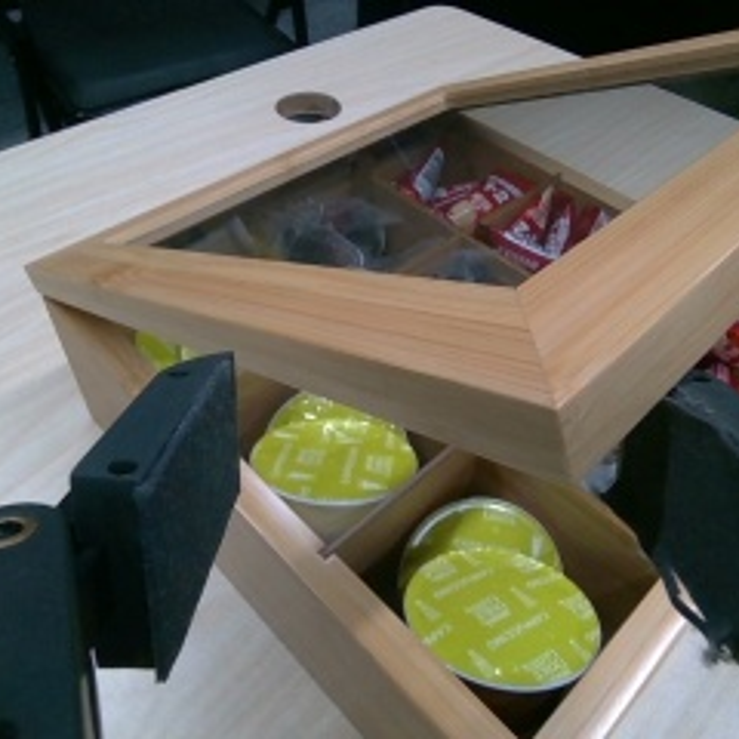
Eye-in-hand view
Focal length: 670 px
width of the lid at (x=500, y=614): 53 millimeters.
